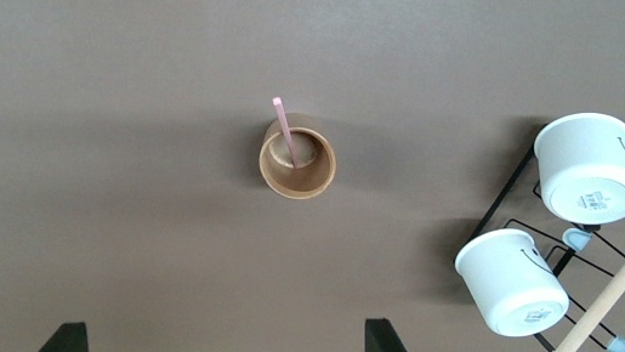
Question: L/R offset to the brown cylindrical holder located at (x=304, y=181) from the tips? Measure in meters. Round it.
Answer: 0.07 meters right

